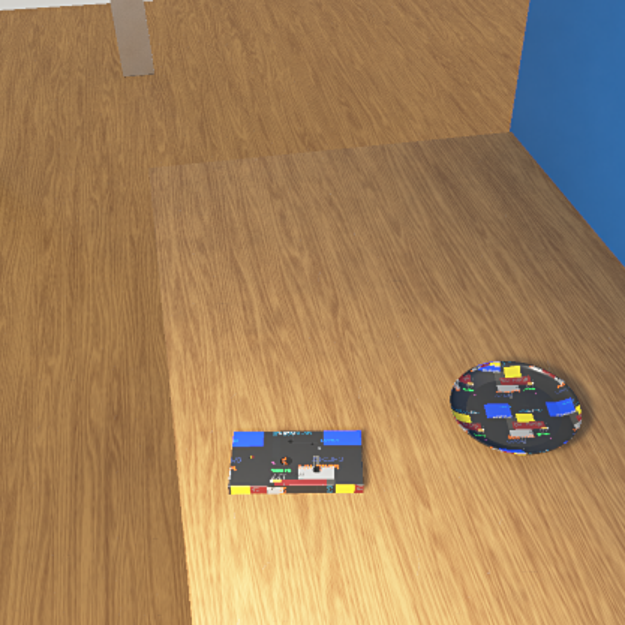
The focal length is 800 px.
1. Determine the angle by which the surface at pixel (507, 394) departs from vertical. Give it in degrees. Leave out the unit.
90
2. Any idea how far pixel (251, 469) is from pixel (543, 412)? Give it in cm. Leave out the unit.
46.8
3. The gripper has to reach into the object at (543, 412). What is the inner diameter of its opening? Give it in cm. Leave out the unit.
20.1
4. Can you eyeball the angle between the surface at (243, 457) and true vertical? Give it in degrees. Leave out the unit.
89
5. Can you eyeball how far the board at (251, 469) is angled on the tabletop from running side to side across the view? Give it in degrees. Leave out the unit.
1
